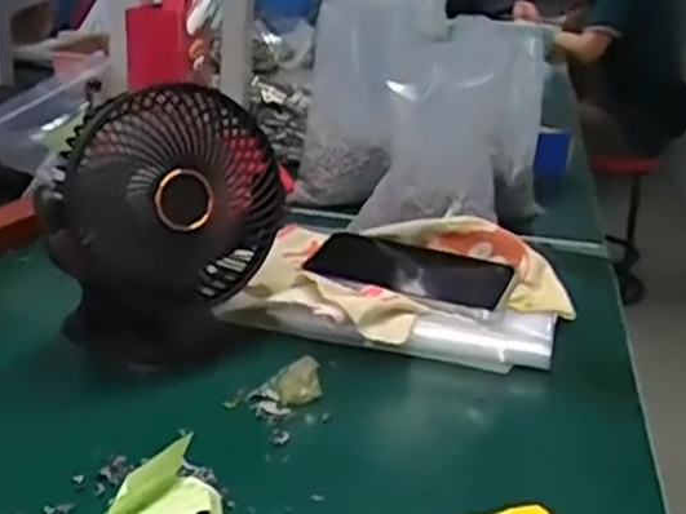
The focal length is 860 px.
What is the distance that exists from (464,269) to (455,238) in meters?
0.032

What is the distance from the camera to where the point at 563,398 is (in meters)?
0.620

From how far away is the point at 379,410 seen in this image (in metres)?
0.591

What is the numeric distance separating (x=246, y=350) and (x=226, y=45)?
1.605 feet

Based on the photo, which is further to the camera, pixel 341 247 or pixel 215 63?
pixel 215 63

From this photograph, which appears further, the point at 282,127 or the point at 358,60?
the point at 282,127

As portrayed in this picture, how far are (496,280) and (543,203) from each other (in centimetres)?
25.9

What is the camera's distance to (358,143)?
916mm

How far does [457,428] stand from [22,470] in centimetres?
28.9

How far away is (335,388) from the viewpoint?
1.924 feet

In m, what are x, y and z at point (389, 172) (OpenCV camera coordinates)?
(0.041, -0.074, 0.752)

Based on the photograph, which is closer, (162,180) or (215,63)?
(162,180)

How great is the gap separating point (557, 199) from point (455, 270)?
29.6 cm

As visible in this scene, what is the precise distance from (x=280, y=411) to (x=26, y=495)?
17.4 centimetres

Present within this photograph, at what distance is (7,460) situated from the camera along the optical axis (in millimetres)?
562

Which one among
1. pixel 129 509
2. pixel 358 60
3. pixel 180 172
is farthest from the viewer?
pixel 358 60

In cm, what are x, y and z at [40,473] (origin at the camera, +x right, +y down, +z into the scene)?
(-19.8, 14.2, 56.8)

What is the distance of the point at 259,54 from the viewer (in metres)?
1.036

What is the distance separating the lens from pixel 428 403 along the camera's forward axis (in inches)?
23.62

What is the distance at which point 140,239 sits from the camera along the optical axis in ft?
1.836

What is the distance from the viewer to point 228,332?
0.639 metres

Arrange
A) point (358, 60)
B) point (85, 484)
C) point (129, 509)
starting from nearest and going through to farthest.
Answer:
point (129, 509)
point (85, 484)
point (358, 60)

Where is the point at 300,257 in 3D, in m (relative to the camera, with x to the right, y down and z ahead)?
(-0.036, 0.001, 0.726)
